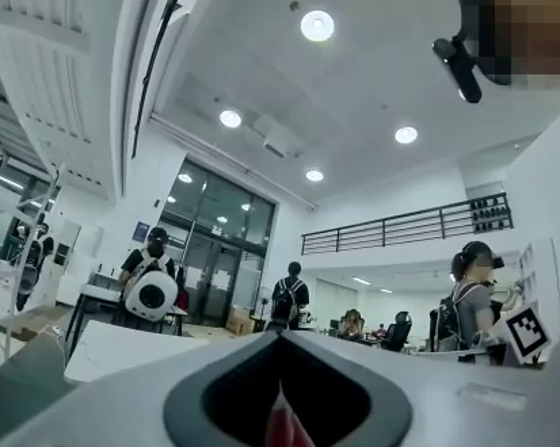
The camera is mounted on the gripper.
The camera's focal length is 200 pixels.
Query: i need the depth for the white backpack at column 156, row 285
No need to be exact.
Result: ~1.2 m
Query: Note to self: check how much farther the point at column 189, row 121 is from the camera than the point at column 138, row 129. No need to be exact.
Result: ~1.8 m
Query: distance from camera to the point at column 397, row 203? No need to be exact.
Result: ~5.4 m
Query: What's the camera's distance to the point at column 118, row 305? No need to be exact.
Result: ~1.3 m
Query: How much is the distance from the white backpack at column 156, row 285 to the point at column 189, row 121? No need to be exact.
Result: ~5.7 m
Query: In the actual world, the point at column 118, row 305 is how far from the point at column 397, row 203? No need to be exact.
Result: ~6.4 m
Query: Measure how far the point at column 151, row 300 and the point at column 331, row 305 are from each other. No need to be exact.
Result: ~7.2 m
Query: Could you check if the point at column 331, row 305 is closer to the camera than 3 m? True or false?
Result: false
